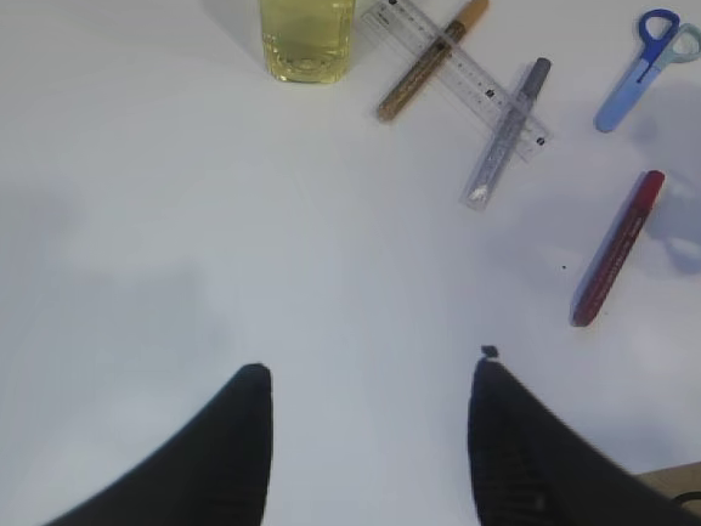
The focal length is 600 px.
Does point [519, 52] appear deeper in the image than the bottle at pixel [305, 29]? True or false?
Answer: true
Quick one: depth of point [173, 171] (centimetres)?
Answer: 40.7 cm
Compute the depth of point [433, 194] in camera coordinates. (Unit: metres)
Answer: 0.416 m
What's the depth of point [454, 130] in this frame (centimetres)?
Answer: 43.0 cm
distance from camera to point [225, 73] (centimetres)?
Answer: 42.7 cm
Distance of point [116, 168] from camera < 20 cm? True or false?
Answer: false
